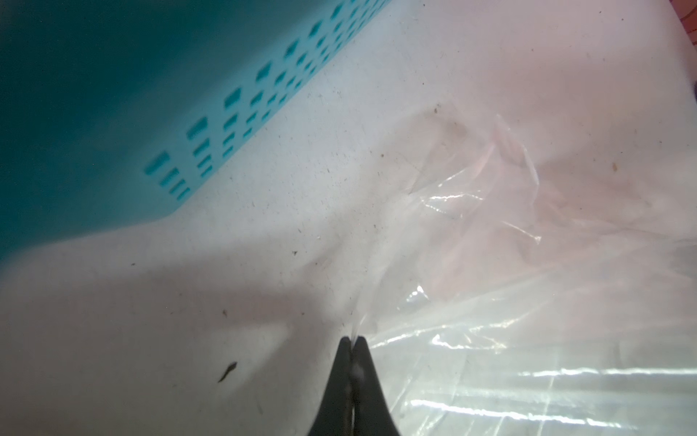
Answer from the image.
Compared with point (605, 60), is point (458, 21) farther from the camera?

Nope

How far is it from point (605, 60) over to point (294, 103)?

About 32.4 centimetres

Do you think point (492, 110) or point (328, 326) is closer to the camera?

Point (328, 326)

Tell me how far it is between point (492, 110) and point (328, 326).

About 17.2 centimetres

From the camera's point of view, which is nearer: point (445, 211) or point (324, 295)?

Point (324, 295)

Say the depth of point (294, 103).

About 12.7 centimetres

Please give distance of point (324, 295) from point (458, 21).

About 20.6 centimetres

